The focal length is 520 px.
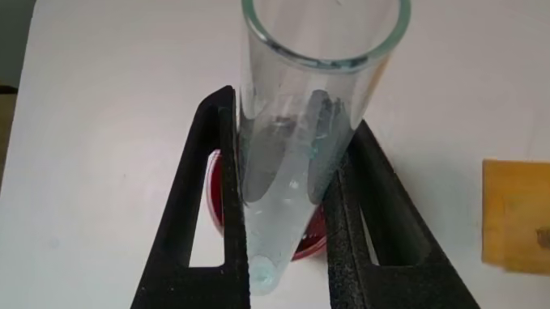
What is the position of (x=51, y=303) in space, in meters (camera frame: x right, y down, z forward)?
(-0.185, 0.123, 0.423)

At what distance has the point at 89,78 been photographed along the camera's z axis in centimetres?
45.2

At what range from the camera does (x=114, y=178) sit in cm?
42.7

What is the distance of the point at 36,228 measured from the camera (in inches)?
17.33

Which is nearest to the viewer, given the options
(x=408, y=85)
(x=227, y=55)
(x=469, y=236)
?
(x=469, y=236)

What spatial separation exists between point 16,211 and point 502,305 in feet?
1.271

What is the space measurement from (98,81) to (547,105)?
1.140 ft

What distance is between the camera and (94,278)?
416mm

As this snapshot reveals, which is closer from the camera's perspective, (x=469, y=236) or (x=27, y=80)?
(x=469, y=236)

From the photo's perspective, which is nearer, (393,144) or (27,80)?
(393,144)

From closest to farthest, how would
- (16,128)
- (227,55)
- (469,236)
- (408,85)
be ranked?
1. (469,236)
2. (408,85)
3. (227,55)
4. (16,128)

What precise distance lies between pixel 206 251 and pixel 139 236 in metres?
0.060

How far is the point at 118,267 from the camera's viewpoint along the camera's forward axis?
0.412 m

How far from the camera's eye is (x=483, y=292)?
34.2cm

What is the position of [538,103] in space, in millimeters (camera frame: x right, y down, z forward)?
(170, -33, 351)

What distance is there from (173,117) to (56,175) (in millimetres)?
120

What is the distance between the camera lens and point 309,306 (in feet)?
1.209

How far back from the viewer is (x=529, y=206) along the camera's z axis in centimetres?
25.9

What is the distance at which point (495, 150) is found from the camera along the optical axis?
35.4cm

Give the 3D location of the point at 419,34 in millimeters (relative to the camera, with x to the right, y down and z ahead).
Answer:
(103, -87, 380)

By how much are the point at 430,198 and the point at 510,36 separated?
0.123 m

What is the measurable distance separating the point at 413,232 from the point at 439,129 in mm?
292
